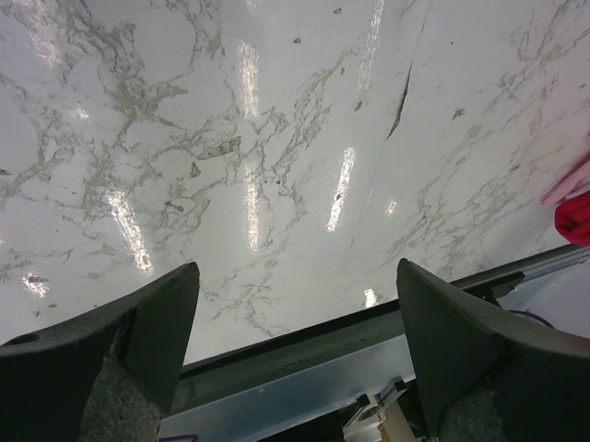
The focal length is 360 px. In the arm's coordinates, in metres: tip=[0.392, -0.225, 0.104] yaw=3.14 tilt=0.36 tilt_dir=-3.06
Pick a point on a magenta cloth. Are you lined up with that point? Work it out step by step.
Magenta cloth: at (572, 214)
Going straight down, the gripper lands at: (239, 142)
Error right in the picture ≈ 0.362 m
Error up in the picture ≈ -0.180 m
Picture right, in the arm's axes = (cos(yaw), sin(yaw)) = (cos(3.14), sin(3.14)) = (-1.000, 0.002)
Picture up, in the arm's axes = (-sin(yaw), cos(yaw)) = (-0.002, -1.000)
Move = error right × picture right + error up × picture up = 0.362 × (-1.000, 0.002) + (-0.180) × (-0.002, -1.000) = (-0.362, 0.181) m
New position = tip + move = (0.392, -0.225) + (-0.362, 0.181) = (0.030, -0.044) m
Length of the move = √((-0.362)² + 0.181²) = 0.405 m
Lined up (within 0.02 m)? 0.405 ≥ 0.02, so no
